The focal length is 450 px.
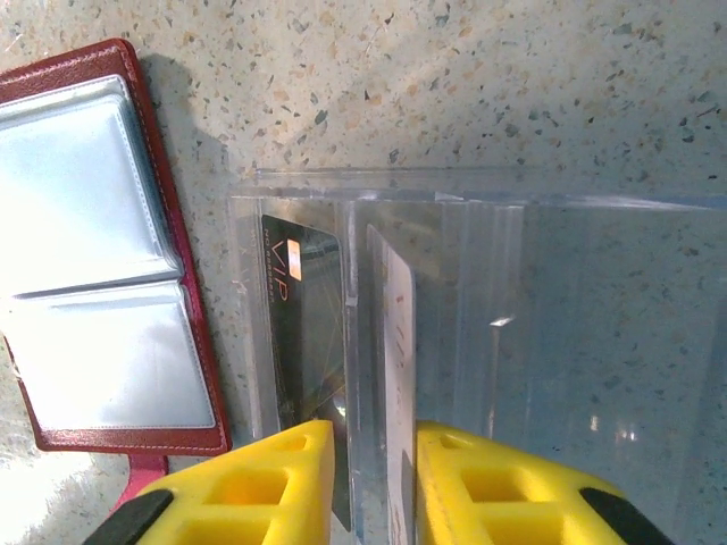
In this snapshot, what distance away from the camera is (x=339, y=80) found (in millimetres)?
136

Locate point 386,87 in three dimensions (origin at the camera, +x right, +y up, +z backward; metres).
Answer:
(0.006, 0.057, -0.133)

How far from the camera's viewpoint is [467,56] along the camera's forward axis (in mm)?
125

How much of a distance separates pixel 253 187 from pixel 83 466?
0.569 ft

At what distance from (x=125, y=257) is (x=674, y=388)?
18.8cm

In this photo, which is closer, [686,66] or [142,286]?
[686,66]

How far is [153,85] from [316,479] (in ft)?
0.47

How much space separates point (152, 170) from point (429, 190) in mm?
97

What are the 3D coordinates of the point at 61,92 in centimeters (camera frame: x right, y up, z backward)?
(-10.5, 6.4, -15.3)

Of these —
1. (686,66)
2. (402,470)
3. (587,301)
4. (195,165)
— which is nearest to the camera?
(402,470)

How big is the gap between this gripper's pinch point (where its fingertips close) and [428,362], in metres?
0.06

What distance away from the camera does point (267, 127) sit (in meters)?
0.15

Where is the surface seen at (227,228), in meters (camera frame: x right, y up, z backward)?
(-0.049, 0.017, -0.159)

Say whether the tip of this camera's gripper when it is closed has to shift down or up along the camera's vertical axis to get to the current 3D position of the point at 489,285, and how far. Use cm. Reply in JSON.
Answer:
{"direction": "up", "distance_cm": 3.2}

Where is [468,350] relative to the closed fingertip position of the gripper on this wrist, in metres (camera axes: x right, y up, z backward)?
(0.033, 0.011, -0.053)

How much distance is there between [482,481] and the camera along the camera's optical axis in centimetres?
7.0

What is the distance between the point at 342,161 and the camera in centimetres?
14.2

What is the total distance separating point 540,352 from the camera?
0.466 feet

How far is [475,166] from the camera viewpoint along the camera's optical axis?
13.2 centimetres

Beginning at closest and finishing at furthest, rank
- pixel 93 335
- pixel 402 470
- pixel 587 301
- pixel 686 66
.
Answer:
pixel 402 470, pixel 686 66, pixel 587 301, pixel 93 335

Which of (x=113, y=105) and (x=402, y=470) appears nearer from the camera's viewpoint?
(x=402, y=470)

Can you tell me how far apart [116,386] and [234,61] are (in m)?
0.14

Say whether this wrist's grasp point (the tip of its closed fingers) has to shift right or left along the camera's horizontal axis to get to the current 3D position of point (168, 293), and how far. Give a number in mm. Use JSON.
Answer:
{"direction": "left", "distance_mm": 74}

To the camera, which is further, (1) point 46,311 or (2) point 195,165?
(1) point 46,311

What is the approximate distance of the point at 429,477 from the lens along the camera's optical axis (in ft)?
0.22

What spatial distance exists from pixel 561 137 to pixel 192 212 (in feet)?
0.41

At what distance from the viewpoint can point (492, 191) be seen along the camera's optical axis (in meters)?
0.13
